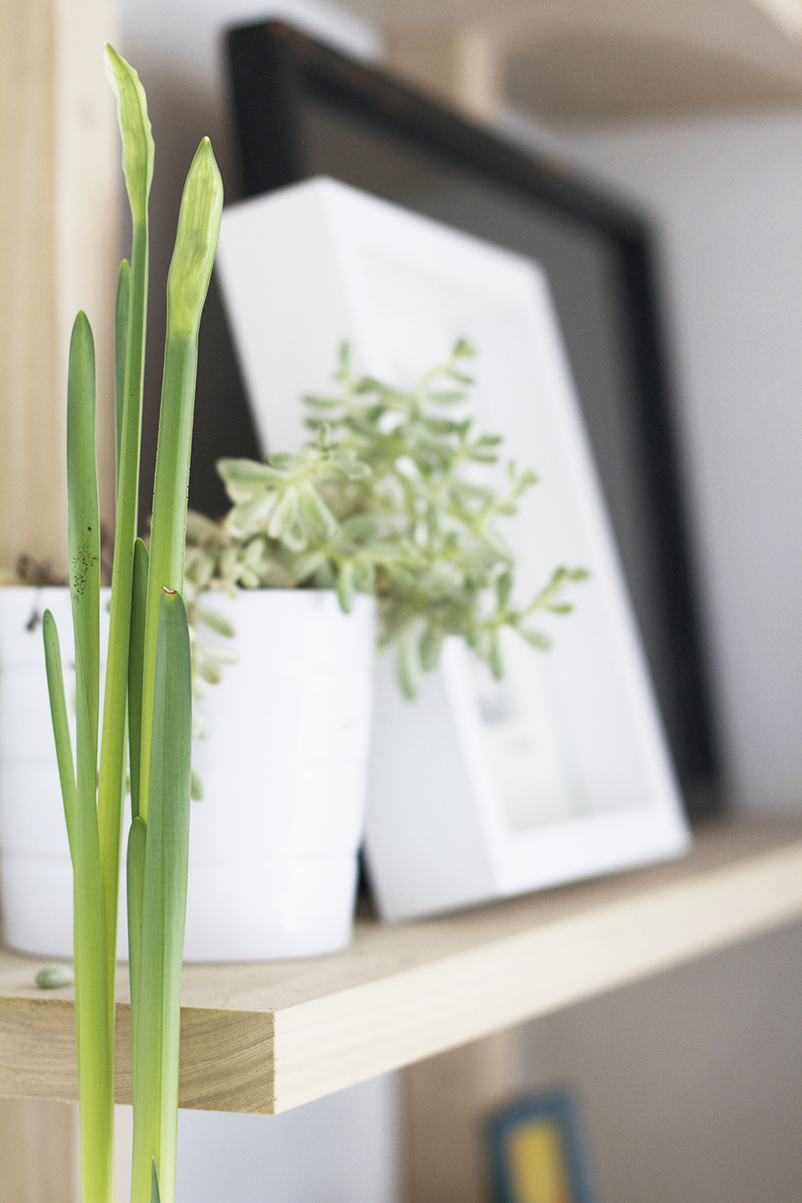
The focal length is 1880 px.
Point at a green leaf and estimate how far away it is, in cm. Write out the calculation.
Location: (175, 405)
Endpoints: (140, 810), (205, 138)
Size in pixels = √((205 − 140)² + (810 − 138)²) = 675 px
Physical size ≈ 15.3 cm
Depth = focal length × physical size / size in pixels = 1880 × 15.3 / 675 = 42.6 cm
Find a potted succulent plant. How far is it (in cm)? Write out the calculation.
Location: (319, 640)
Endpoints: (217, 958), (463, 342)
Size in pixels = √((463 − 217)² + (958 − 342)²) = 663 px
Physical size ≈ 18.6 cm
Depth = focal length × physical size / size in pixels = 1880 × 18.6 / 663 = 52.7 cm
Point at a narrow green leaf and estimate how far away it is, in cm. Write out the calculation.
Location: (126, 494)
Endpoints: (112, 1056), (134, 75)
Size in pixels = √((134 − 112)² + (1056 − 75)²) = 981 px
Physical size ≈ 22.9 cm
Depth = focal length × physical size / size in pixels = 1880 × 22.9 / 981 = 43.9 cm
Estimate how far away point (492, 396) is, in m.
0.72
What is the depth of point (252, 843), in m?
0.52
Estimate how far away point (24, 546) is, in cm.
55.1
